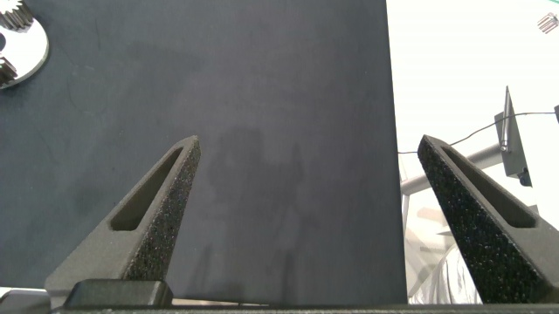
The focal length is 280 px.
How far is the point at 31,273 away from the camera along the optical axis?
0.30m

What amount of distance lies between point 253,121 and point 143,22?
240 mm

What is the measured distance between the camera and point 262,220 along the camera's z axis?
0.38 m

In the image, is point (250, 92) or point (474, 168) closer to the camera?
point (474, 168)

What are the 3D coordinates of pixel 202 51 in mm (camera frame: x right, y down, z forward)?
(-130, -169, 451)

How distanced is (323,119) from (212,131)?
175 mm

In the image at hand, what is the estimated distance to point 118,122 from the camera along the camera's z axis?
383 millimetres

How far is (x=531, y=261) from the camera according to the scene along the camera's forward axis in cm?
6.7

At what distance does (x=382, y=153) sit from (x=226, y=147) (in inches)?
9.74

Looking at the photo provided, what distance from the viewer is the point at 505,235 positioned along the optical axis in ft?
0.24

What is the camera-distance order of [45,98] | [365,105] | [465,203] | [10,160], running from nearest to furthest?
[465,203] < [10,160] < [45,98] < [365,105]

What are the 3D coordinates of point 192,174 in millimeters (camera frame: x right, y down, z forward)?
(-38, 7, 117)

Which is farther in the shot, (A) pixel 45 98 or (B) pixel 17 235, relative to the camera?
(A) pixel 45 98

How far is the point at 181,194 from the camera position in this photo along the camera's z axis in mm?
104

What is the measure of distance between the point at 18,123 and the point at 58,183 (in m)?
0.10

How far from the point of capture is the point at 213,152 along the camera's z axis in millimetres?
399

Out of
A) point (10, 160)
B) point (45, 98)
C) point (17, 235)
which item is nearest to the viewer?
point (17, 235)

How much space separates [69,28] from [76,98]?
0.12 meters

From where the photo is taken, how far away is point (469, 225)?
0.09m

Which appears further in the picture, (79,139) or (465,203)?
(79,139)

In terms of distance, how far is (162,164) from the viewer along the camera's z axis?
0.10 m

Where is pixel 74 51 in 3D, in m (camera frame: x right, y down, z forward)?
(-0.300, -0.153, 0.404)

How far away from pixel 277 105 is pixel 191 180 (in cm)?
34.5
